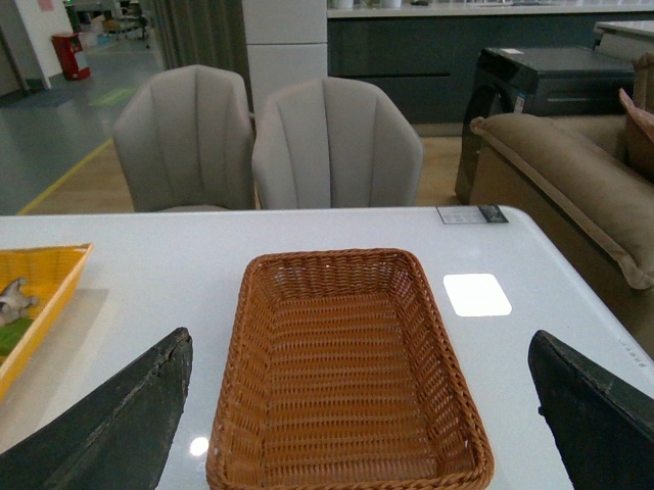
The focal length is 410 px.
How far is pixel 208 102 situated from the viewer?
49.74 inches

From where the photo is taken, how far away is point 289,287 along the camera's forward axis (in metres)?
0.60

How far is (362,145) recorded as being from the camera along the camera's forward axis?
3.625ft

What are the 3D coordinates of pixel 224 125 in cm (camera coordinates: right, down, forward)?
(-32.0, -39.0, 126.5)

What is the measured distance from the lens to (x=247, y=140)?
49.47 inches

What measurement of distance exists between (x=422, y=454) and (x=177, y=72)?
4.211ft

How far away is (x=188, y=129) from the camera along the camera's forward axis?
4.337 ft

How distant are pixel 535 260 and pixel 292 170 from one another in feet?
2.19

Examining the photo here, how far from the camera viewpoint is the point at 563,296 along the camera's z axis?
25.04 inches

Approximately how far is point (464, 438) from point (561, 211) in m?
0.99

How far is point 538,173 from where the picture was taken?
123.8 cm

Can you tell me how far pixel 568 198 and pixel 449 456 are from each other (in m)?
0.97

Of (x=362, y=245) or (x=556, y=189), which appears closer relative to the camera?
(x=362, y=245)

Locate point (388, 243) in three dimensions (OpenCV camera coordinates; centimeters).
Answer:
(11.4, -1.2, 75.1)

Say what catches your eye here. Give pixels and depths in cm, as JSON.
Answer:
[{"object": "brown basket", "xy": [327, 255], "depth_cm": 59.2}]

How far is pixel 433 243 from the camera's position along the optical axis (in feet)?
2.48

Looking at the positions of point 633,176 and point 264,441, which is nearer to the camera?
point 264,441

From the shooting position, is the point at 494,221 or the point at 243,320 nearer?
the point at 243,320
